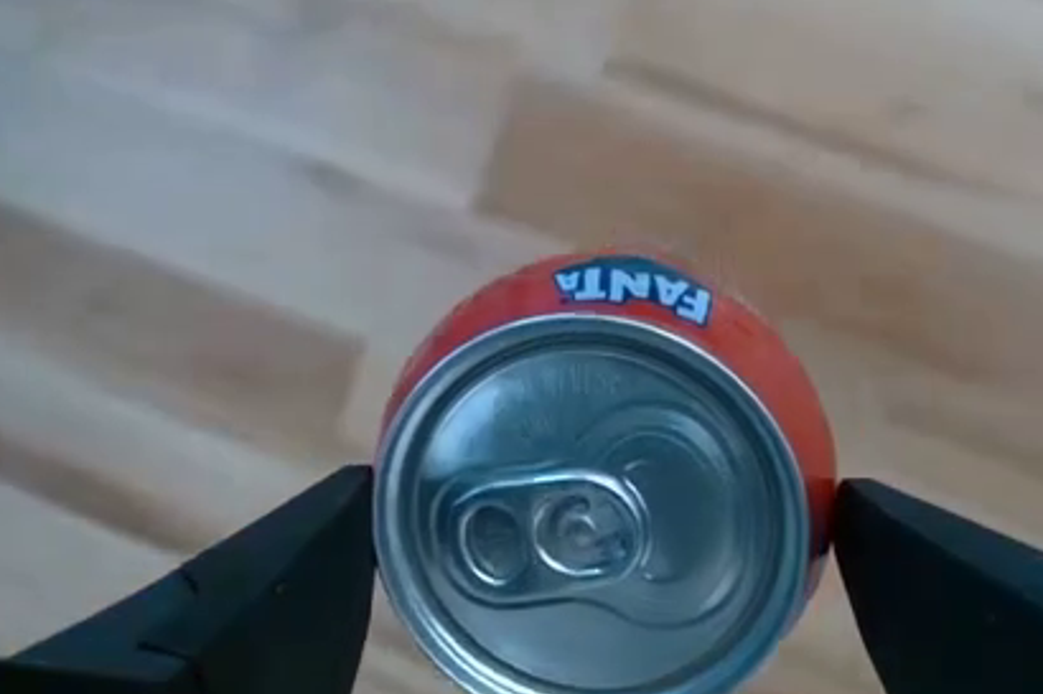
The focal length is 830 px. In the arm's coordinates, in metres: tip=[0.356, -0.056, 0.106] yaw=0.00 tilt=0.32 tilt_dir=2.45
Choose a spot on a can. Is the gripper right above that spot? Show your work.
Can: pixel (604, 458)
Going straight down, the gripper lands at: (627, 507)
Offset right in the picture ≈ -0.002 m
Offset up in the picture ≈ 0.009 m
Picture right, in the arm's axes = (cos(yaw), sin(yaw)) = (cos(0.00), sin(0.00)) = (1.000, 0.000)
Picture up, in the arm's axes = (-sin(yaw), cos(yaw)) = (0.000, 1.000)
Move = offset right × picture right + offset up × picture up = -0.002 × (1.000, 0.000) + 0.009 × (0.000, 1.000) = (-0.002, 0.009) m
Goal = tip + move = (0.356, -0.056) + (-0.002, 0.009) = (0.354, -0.047) m
Length of the move = √((-0.002)² + 0.009²) = 0.009 m
Lined up (within 0.02 m)? 0.009 < 0.02, so yes
